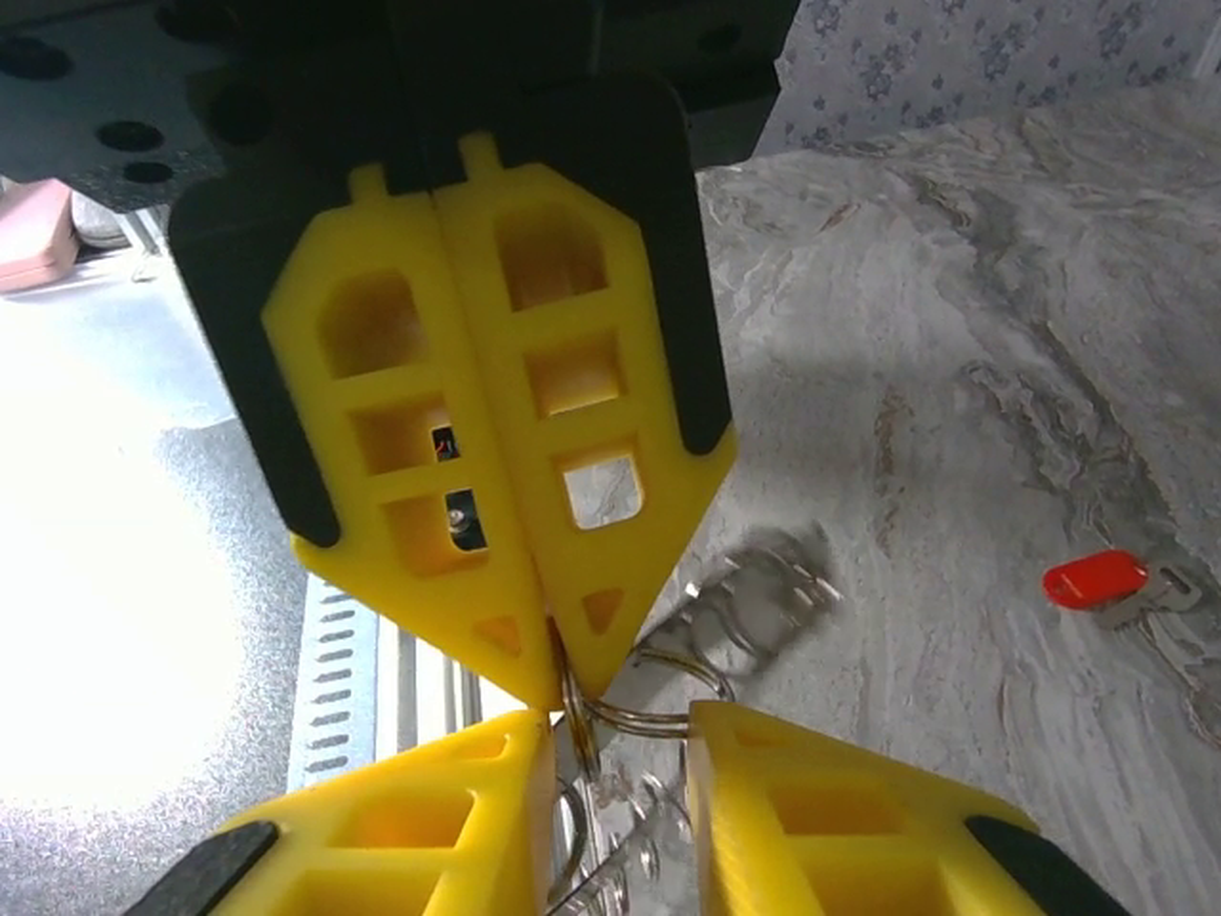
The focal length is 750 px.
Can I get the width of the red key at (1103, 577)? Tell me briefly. 2.2 cm
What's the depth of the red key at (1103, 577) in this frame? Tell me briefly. Depth: 34.3 cm.
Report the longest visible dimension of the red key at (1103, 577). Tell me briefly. Around 4.5 cm long.
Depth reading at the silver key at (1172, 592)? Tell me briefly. The camera is 34.1 cm from the silver key at (1172, 592).
